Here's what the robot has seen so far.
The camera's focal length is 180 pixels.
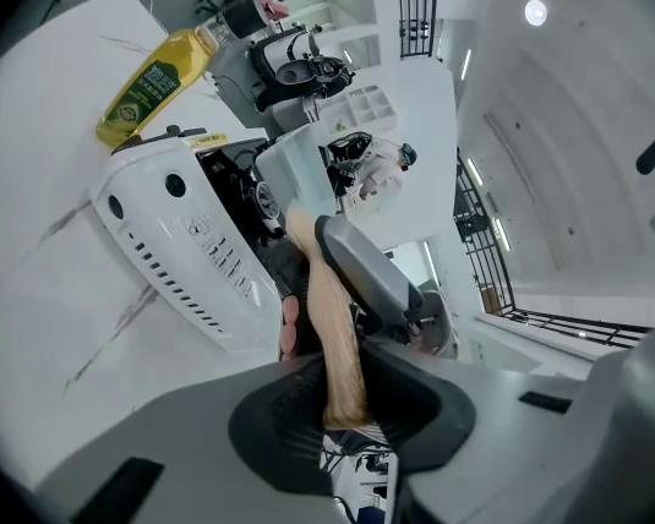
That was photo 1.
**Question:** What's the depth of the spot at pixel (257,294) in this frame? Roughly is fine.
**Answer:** 0.23 m

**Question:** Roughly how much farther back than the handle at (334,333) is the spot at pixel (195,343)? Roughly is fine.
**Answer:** 0.11 m

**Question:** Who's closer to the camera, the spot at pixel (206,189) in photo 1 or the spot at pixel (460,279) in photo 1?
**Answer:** the spot at pixel (206,189) in photo 1

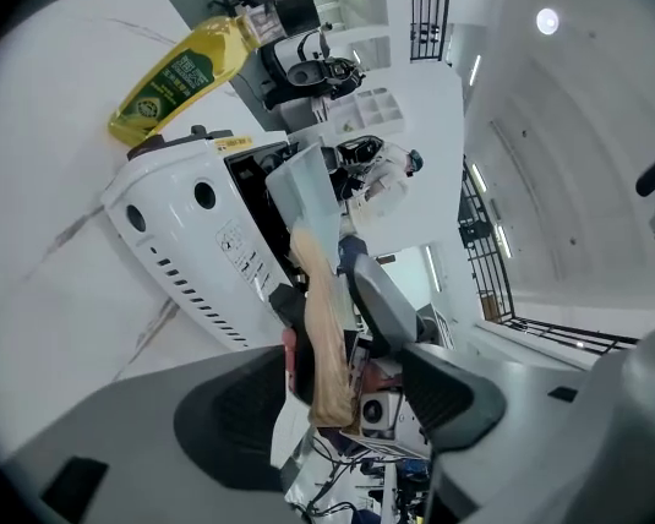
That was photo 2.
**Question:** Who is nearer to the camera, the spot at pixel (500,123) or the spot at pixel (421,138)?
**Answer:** the spot at pixel (421,138)

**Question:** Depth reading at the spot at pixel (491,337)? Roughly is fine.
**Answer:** 2.34 m

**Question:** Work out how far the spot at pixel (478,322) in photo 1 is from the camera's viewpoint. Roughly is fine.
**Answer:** 2.92 m

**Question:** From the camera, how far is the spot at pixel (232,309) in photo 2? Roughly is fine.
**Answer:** 0.17 m

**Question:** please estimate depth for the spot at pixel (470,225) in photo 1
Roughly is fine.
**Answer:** 3.37 m

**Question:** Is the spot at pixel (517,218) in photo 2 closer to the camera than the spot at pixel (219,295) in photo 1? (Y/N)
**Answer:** N

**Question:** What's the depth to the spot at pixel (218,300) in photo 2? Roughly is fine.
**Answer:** 0.16 m

